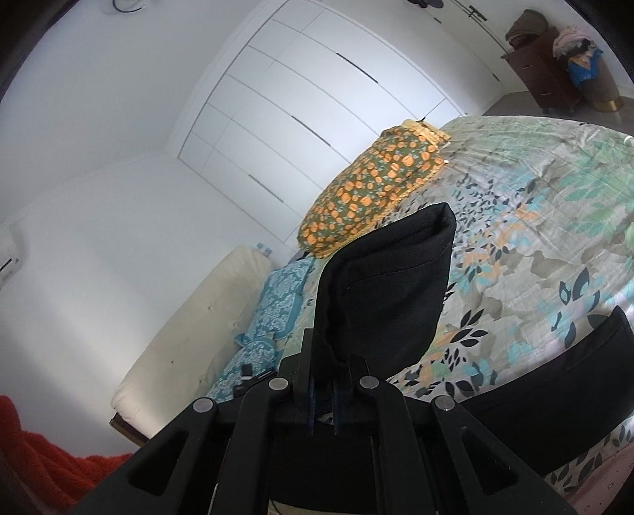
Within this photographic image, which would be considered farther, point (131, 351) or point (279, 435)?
point (131, 351)

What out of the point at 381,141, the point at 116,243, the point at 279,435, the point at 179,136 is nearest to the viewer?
the point at 279,435

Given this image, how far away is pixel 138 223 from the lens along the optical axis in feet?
5.158

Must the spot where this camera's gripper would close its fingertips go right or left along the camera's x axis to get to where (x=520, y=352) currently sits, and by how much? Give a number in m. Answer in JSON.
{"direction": "right", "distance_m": 0.284}

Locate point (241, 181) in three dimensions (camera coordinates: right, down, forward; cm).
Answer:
(-86.9, -101.1, 246.9)

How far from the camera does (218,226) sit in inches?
88.52

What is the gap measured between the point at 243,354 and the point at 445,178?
48.91 inches

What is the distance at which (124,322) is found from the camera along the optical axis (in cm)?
111.5

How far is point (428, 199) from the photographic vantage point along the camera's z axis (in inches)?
33.96

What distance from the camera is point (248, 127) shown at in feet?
6.937

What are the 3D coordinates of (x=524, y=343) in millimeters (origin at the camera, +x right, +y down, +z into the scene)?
(294, 102, 250)

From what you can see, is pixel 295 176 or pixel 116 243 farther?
pixel 295 176

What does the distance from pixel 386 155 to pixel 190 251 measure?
1.647 meters

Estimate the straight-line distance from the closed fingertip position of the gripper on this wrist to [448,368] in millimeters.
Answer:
338

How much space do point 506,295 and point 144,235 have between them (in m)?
2.140

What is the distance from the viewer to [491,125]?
70.9cm

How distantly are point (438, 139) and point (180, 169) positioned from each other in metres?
2.653

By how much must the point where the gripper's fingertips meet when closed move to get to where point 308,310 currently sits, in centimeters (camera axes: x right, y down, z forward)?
(-5.9, 14.7, 104.9)

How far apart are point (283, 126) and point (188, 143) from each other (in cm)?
119.5

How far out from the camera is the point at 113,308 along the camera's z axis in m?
1.102

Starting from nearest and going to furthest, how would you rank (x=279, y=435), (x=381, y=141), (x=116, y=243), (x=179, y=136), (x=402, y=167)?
(x=279, y=435) < (x=402, y=167) < (x=381, y=141) < (x=116, y=243) < (x=179, y=136)

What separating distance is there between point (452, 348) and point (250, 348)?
1.022m

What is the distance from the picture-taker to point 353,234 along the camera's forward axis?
1.319 m

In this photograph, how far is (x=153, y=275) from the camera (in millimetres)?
1456

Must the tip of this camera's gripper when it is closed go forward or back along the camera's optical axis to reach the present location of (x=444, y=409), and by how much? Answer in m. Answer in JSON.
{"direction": "back", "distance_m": 0.066}

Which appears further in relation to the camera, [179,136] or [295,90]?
[179,136]

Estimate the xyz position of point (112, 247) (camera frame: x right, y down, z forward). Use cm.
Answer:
(-150.9, -18.2, 129.0)
